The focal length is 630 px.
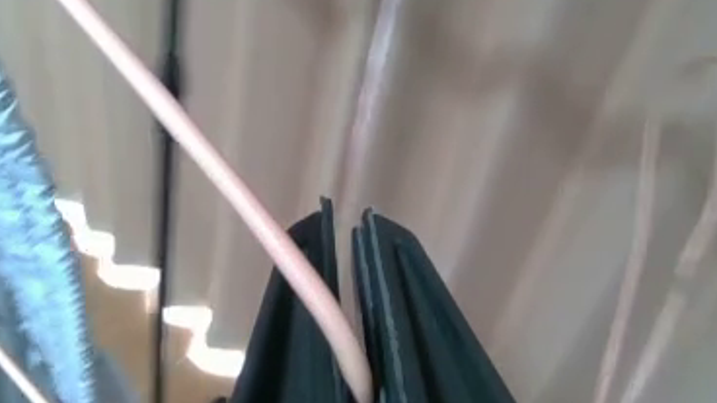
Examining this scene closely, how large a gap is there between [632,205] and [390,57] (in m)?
0.353

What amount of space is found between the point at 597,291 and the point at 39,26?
107.5 cm

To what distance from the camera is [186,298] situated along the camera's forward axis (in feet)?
4.599

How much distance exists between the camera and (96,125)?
1.258 metres

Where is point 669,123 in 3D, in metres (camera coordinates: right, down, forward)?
(0.339, -0.083, 0.740)

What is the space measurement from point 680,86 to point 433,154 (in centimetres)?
30.5

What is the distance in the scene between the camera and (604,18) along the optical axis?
28.34 inches

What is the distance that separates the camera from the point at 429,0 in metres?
0.803

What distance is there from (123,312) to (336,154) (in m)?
0.787

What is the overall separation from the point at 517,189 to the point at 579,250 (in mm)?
114

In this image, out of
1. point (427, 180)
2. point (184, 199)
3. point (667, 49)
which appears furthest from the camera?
point (184, 199)

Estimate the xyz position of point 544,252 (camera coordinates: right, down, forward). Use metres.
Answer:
(0.250, 0.070, 0.885)

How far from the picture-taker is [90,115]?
1.257m

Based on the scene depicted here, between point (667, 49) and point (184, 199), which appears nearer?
point (667, 49)

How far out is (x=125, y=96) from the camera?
118.0 cm

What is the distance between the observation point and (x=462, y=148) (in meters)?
0.880

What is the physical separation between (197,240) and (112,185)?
241 mm

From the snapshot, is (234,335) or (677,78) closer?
(677,78)

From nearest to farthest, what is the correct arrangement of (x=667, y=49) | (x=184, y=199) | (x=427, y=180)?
(x=667, y=49) < (x=427, y=180) < (x=184, y=199)

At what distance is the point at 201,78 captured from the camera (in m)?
1.057

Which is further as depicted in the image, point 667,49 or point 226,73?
point 226,73

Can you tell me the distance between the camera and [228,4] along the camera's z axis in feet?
3.156

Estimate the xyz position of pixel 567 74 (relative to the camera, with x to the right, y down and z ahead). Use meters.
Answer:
(0.237, -0.143, 0.766)
